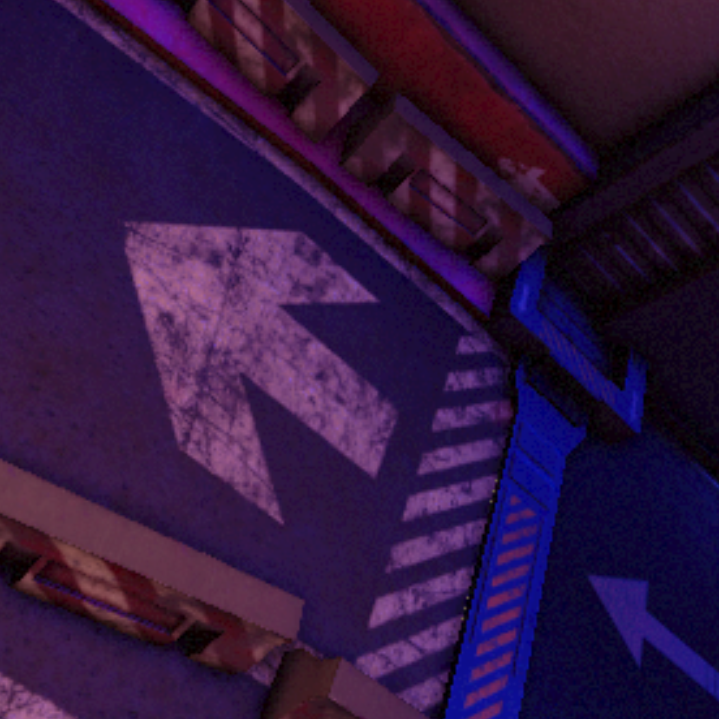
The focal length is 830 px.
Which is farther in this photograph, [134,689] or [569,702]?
[569,702]

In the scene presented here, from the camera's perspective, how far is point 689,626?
1052 cm

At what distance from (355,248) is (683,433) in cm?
592

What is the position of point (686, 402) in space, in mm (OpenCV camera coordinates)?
(4504, 642, 11830)

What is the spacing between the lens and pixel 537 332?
10.1 m

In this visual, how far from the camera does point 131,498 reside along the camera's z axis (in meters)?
6.29

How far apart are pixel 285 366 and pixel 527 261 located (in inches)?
159

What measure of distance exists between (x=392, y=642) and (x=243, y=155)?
5.01 meters

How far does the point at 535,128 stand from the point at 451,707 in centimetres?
645

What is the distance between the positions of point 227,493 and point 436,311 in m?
3.81

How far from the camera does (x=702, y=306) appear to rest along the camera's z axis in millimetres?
10651

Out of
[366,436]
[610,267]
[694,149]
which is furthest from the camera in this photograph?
[610,267]

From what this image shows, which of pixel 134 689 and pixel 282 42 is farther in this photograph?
pixel 282 42

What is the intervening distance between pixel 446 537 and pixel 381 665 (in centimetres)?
160

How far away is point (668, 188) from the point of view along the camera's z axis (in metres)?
10.1

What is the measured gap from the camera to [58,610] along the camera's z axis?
5595 mm

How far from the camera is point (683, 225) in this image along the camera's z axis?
10.4 m

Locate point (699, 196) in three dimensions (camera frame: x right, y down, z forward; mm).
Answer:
(3919, -1853, 10042)

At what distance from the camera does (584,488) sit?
402 inches

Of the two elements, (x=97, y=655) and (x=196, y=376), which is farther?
(x=196, y=376)

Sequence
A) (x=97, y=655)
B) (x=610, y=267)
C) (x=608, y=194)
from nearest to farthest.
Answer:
(x=97, y=655) < (x=608, y=194) < (x=610, y=267)

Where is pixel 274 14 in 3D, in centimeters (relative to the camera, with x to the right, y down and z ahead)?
(-87, -340, 845)

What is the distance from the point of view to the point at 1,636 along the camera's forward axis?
529cm
